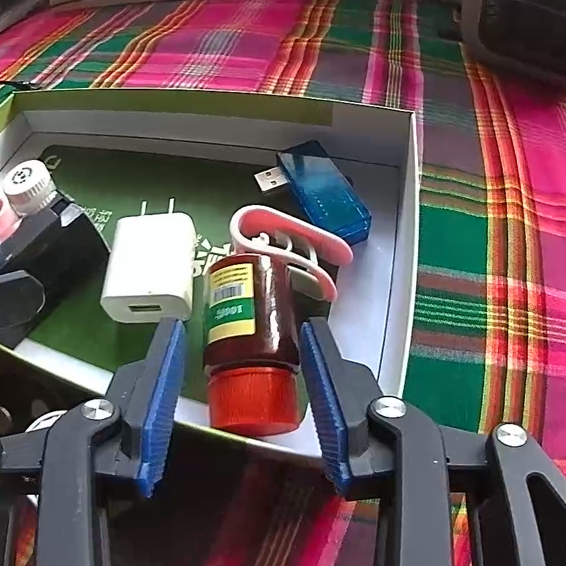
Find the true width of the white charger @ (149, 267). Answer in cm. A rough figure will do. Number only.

3

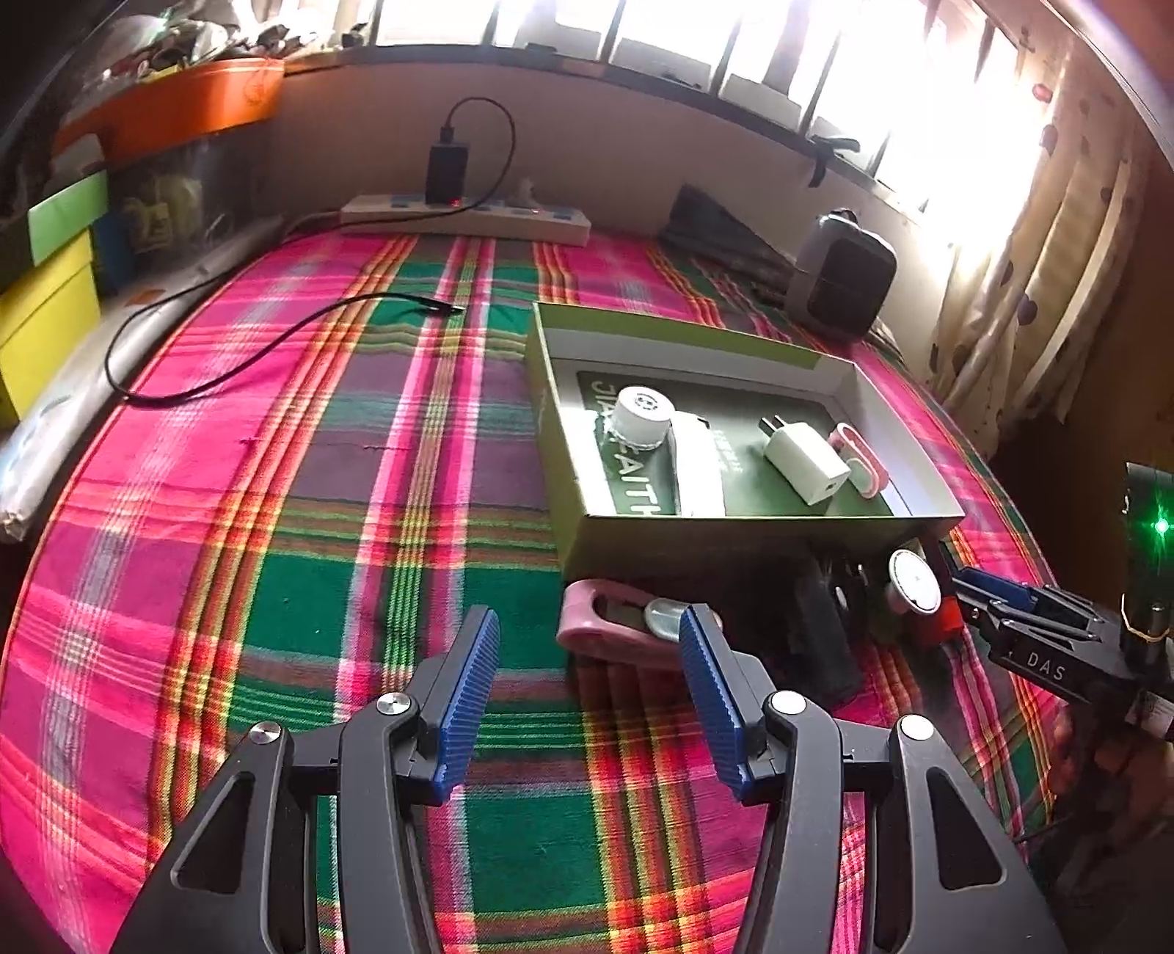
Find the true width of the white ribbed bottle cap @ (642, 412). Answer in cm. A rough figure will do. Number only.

3

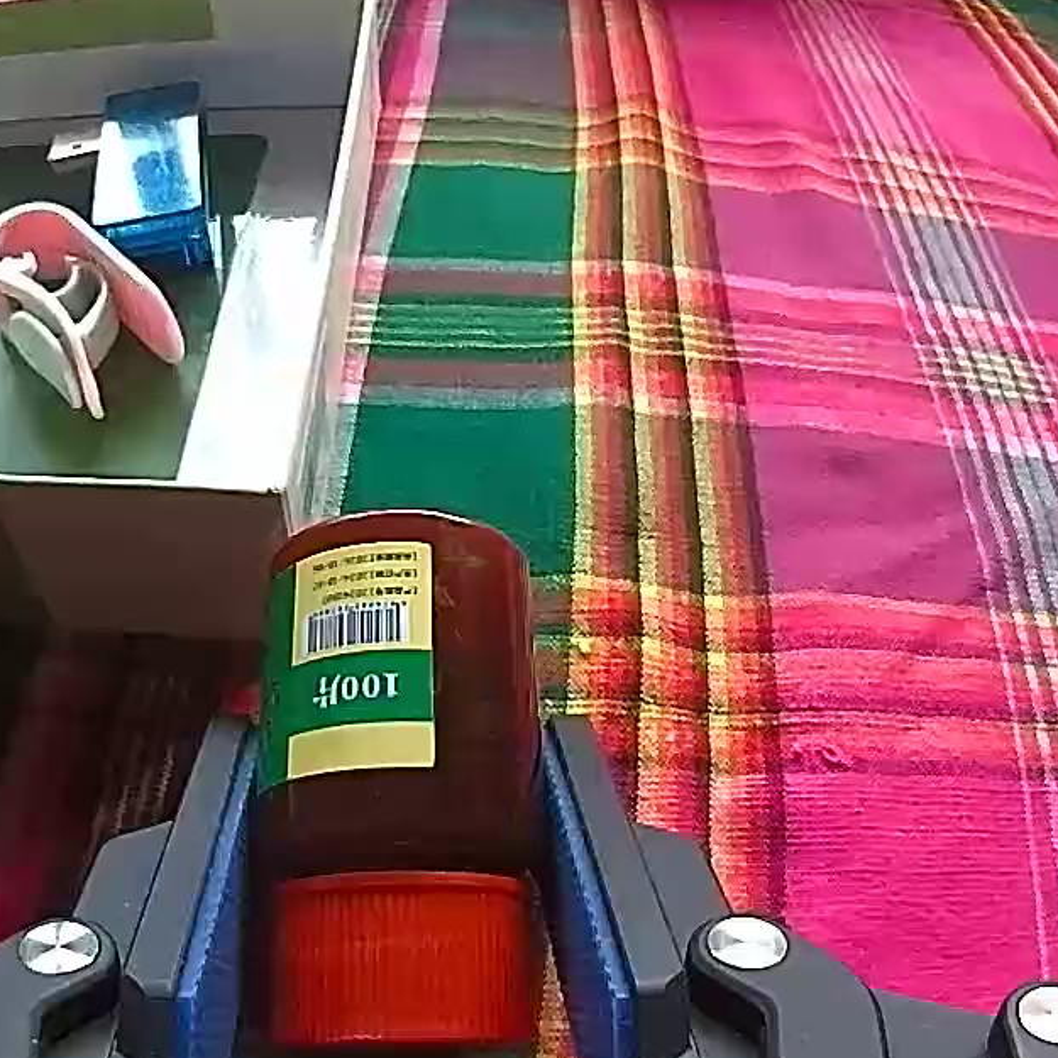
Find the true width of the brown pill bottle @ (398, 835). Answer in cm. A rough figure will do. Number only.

3

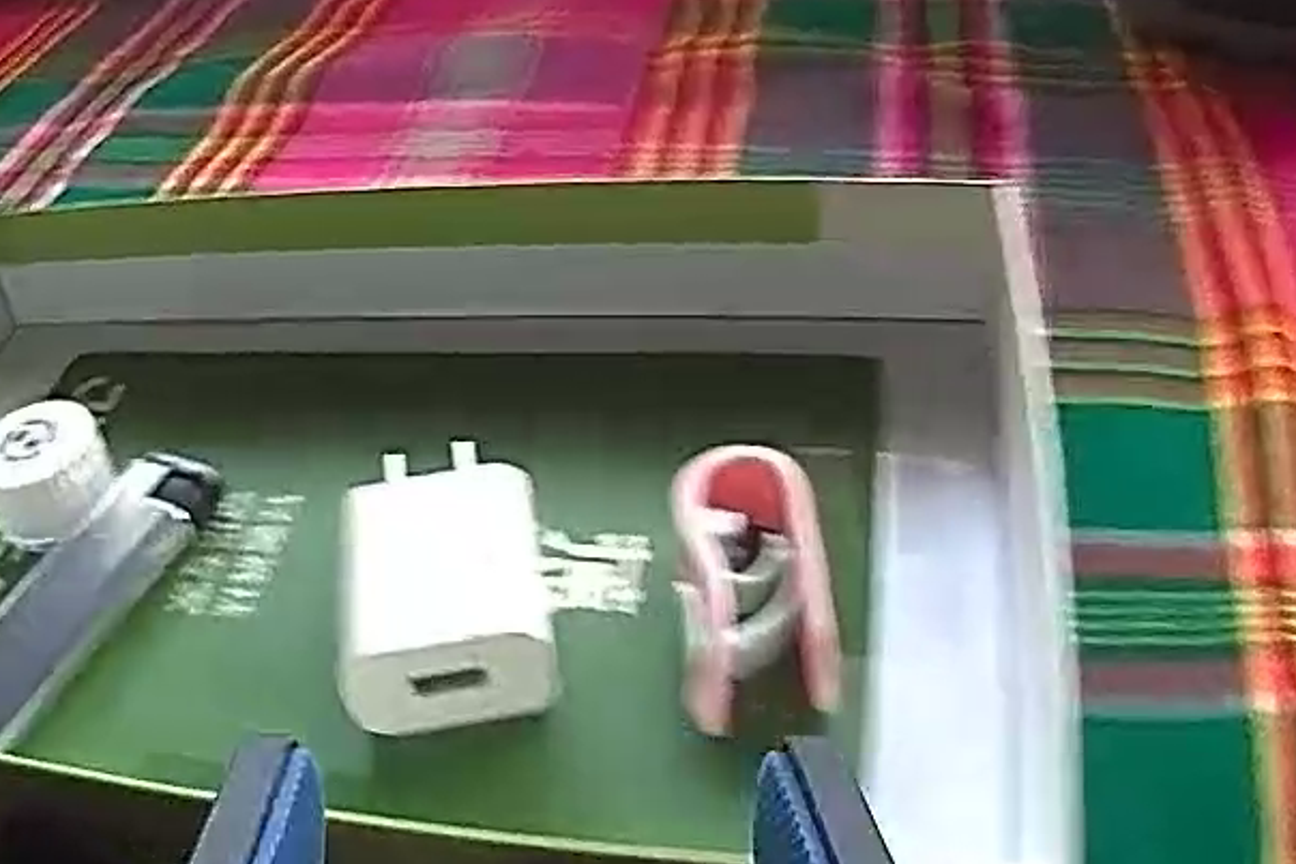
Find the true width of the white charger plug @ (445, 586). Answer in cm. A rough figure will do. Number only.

3

